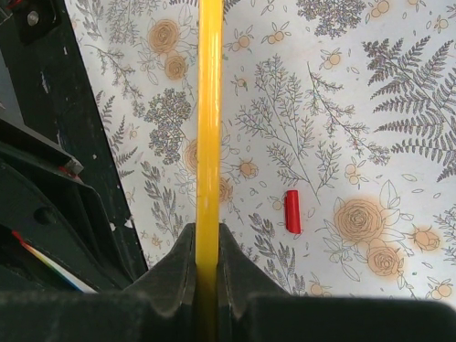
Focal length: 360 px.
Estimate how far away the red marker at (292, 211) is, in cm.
34.3
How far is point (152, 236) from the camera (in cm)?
41.4
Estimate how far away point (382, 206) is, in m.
0.322
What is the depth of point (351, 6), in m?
0.332
